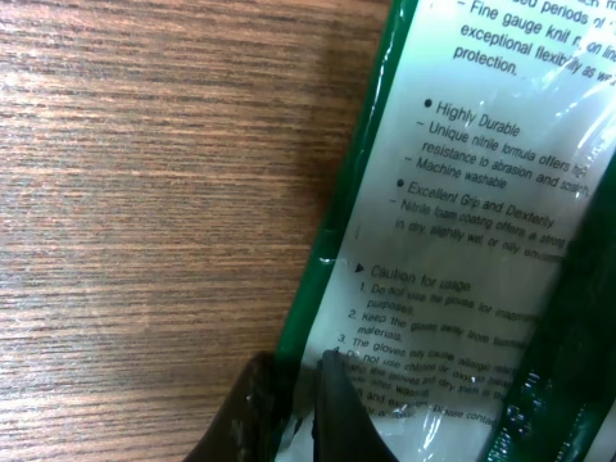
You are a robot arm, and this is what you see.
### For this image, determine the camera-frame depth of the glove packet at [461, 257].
0.096 metres

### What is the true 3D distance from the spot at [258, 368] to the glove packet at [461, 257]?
0.051 metres

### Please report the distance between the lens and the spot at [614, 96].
0.094 metres

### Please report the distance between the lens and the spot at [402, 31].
0.083 metres

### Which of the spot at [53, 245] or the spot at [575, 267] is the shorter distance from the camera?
the spot at [53, 245]

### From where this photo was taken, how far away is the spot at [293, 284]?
0.093 metres

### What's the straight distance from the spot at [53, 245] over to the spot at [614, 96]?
0.123 metres

